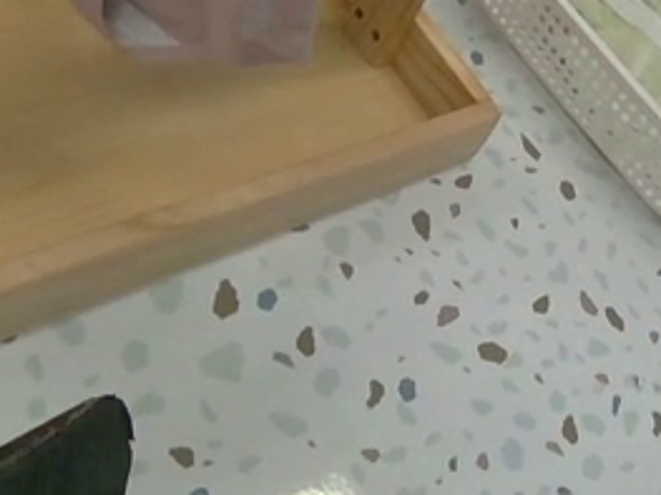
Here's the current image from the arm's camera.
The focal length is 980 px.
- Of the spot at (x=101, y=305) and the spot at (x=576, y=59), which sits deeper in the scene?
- the spot at (x=576, y=59)
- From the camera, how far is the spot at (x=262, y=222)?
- about 23.5 inches
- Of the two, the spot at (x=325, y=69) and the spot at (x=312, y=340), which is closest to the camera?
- the spot at (x=312, y=340)
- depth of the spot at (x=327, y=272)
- about 24.6 inches
